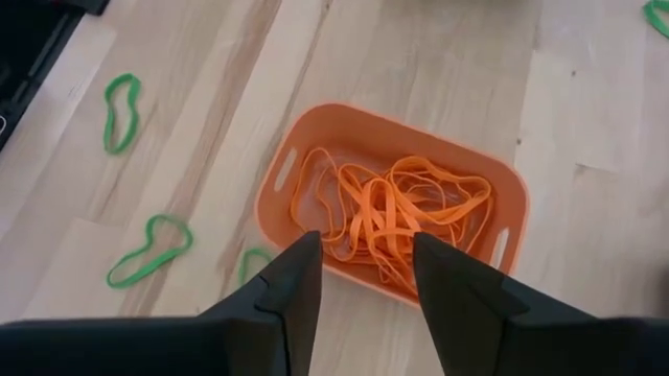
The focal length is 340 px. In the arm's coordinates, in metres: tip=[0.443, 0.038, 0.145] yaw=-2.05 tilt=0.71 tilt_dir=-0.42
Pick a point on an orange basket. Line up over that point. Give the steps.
Orange basket: pixel (368, 140)
Where the gripper would land: (361, 278)
Error right in the picture ≈ 0.007 m
Error up in the picture ≈ 0.096 m
Picture right, in the arm's axes = (cos(yaw), sin(yaw)) = (cos(-2.05), sin(-2.05)) = (-0.461, -0.887)
Picture up, in the arm's axes = (-sin(yaw), cos(yaw)) = (0.887, -0.461)
Move = error right × picture right + error up × picture up = 0.007 × (-0.461, -0.887) + 0.096 × (0.887, -0.461) = (0.082, -0.050) m
Target = tip + move = (0.443, 0.038) + (0.082, -0.050) = (0.525, -0.012) m
Length of the move = √(0.082² + (-0.050)²) = 0.096 m
Lined up before the move (within 0.02 m)? 0.096 ≥ 0.02, so no
